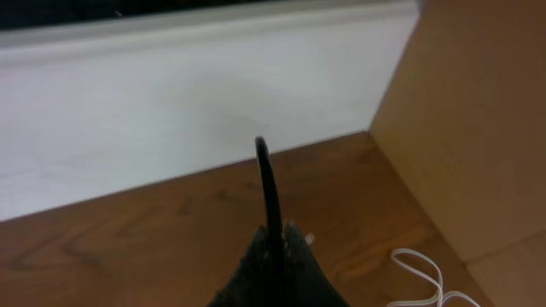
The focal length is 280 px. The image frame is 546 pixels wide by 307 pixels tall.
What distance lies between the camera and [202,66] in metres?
0.48

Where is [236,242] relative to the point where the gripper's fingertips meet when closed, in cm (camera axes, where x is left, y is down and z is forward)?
(7.4, 16.3, 51.2)

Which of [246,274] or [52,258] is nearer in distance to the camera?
[246,274]

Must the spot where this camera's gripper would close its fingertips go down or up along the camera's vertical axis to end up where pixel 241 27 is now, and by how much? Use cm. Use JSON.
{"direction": "up", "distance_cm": 23.8}

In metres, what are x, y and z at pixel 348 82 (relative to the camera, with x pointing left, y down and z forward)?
(-0.180, -0.162, 0.637)

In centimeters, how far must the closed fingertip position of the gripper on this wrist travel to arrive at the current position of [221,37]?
42.6

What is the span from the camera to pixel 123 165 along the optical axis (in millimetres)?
592

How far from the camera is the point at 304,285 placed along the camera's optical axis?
6.3 centimetres

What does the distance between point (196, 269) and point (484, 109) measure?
61.4cm

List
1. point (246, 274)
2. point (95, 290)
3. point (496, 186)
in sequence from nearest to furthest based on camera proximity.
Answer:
point (246, 274), point (496, 186), point (95, 290)

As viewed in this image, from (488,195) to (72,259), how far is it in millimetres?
825

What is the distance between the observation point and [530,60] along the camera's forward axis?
0.39m

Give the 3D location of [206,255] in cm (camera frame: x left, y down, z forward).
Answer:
(13.7, 21.9, 58.7)

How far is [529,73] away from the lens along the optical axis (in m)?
0.39

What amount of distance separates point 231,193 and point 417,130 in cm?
46.0

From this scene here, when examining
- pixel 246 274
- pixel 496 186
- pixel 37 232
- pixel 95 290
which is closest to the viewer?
pixel 246 274

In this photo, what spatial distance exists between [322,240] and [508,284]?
0.35 metres

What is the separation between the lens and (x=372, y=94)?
704 mm

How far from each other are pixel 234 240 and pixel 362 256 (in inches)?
11.13

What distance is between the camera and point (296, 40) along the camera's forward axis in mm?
502

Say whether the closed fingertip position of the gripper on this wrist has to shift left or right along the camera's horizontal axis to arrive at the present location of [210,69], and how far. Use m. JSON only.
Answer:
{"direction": "left", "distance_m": 0.106}

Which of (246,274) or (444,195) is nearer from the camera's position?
(246,274)

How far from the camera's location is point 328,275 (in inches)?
22.65

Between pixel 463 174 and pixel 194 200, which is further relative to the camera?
pixel 194 200

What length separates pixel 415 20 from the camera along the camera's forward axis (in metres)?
0.56

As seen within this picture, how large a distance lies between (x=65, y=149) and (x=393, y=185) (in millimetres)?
739

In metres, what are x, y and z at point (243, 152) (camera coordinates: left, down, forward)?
(0.068, 0.000, 0.704)
